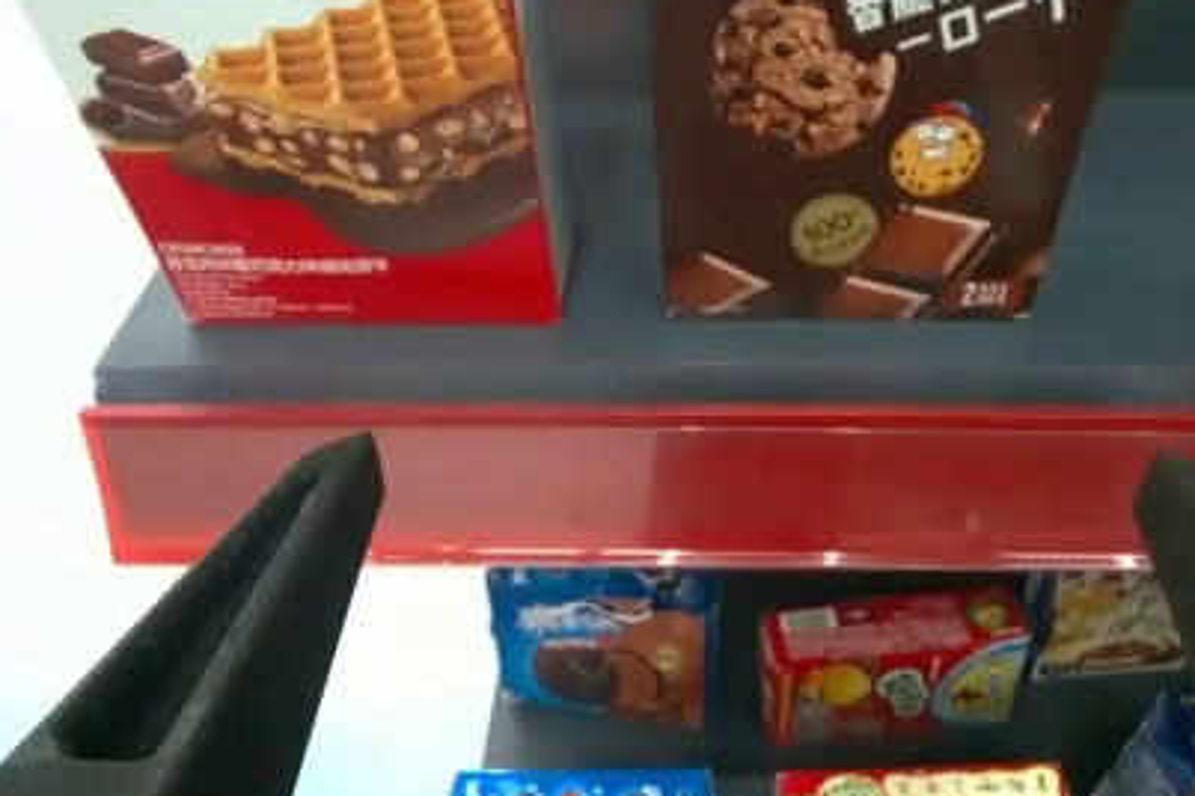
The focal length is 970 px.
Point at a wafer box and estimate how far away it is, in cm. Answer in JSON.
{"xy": [313, 120], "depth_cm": 20.4}
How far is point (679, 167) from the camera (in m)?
0.214
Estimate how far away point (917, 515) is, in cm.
23.8
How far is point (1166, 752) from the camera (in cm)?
44.9
